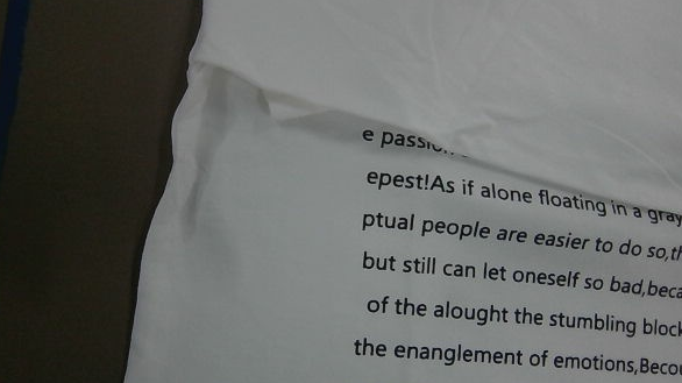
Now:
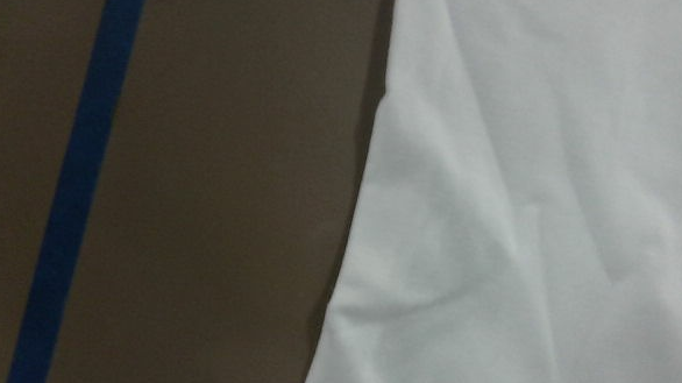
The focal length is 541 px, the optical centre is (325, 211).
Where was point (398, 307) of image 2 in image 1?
out of view
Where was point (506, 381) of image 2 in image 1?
out of view
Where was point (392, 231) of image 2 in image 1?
out of view
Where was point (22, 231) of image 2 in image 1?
out of view
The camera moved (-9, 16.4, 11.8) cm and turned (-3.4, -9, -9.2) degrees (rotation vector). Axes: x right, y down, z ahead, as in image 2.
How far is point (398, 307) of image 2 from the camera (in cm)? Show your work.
Match in image 1: out of view, so can't triangulate
Depth: about 15.1 cm
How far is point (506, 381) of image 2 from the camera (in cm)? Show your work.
Match in image 1: out of view, so can't triangulate
Depth: about 15.3 cm
